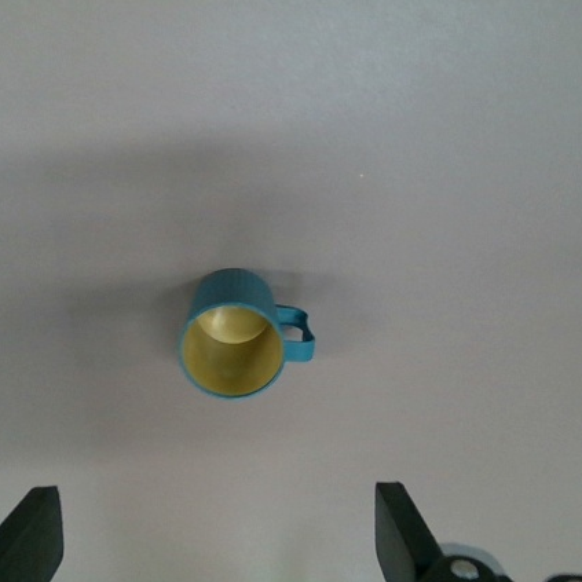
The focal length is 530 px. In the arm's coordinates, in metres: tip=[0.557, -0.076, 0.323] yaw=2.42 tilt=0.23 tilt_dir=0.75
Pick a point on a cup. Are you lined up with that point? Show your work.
Cup: pixel (237, 351)
Going straight down, the gripper lands at: (245, 242)
Error right in the picture ≈ -0.008 m
Error up in the picture ≈ -0.099 m
Picture right, in the arm's axes = (cos(yaw), sin(yaw)) = (cos(2.42), sin(2.42)) = (-0.751, 0.661)
Picture up, in the arm's axes = (-sin(yaw), cos(yaw)) = (-0.661, -0.751)
Move = error right * picture right + error up * picture up = -0.008 * (-0.751, 0.661) + (-0.099) * (-0.661, -0.751) = (0.071, 0.069) m
New position = tip + move = (0.557, -0.076) + (0.071, 0.069) = (0.628, -0.007) m
Length of the move = sqrt(0.071^2 + 0.069^2) = 0.099 m
Lined up (within 0.02 m)? 0.099 >= 0.02, so no
